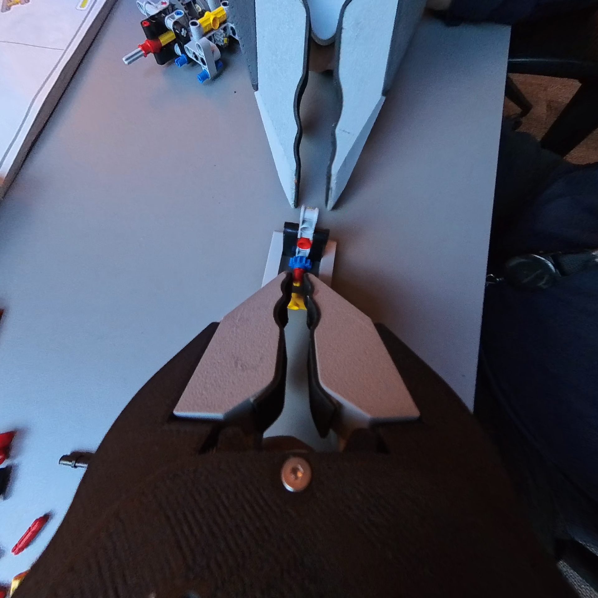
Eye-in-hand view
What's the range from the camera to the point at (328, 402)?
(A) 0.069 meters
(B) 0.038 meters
A
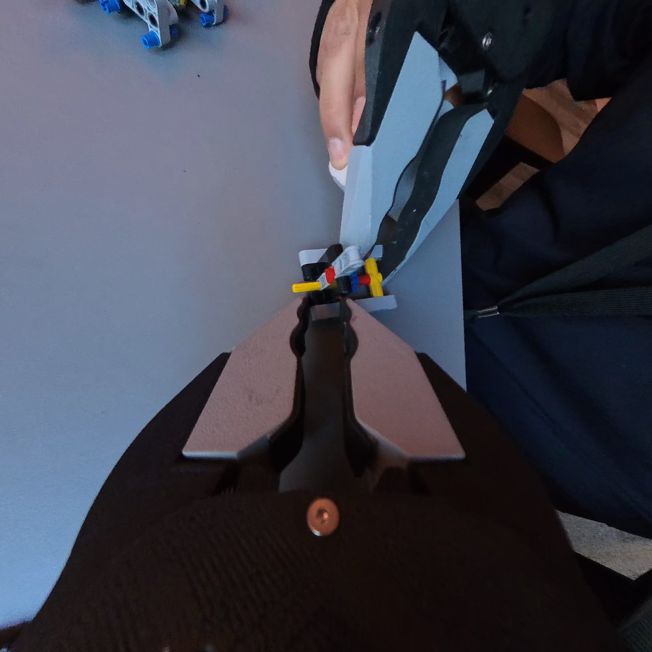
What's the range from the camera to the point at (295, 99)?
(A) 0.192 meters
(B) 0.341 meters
A
